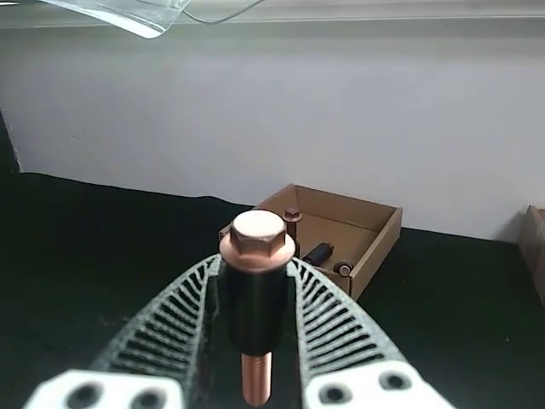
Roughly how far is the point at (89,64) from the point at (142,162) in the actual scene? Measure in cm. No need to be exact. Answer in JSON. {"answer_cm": 16}
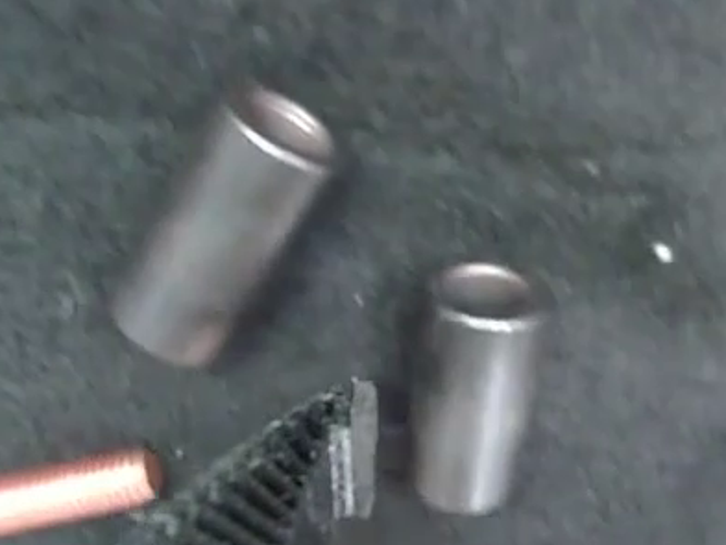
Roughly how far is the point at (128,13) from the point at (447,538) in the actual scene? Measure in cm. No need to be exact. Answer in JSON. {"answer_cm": 10}
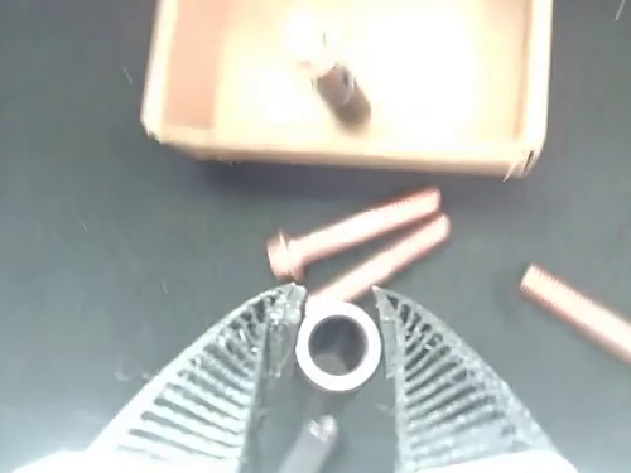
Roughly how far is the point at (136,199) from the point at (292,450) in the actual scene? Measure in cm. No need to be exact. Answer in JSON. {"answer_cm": 14}
